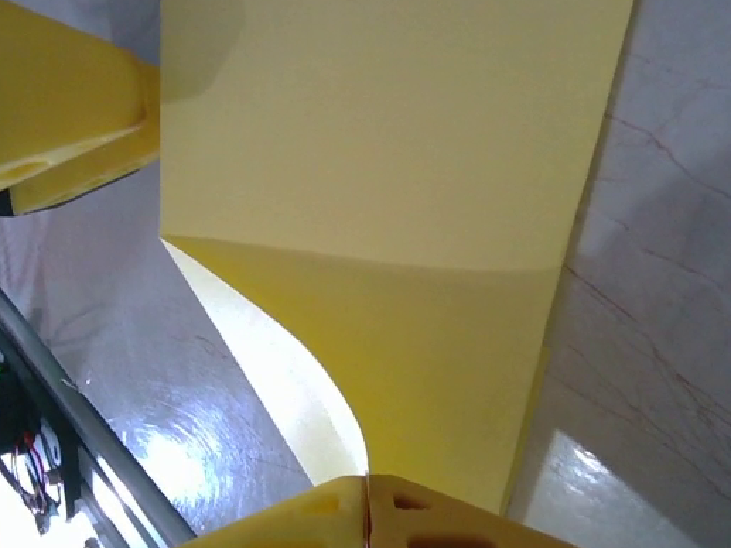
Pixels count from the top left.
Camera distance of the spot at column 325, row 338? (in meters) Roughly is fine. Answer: 0.13
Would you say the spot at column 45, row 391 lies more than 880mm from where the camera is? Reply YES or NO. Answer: NO
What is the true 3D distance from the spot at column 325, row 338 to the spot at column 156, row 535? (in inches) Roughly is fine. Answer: 8
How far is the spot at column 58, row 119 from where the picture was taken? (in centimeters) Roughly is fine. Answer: 11
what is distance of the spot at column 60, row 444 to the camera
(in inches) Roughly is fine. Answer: 13
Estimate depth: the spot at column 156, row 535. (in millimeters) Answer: 260
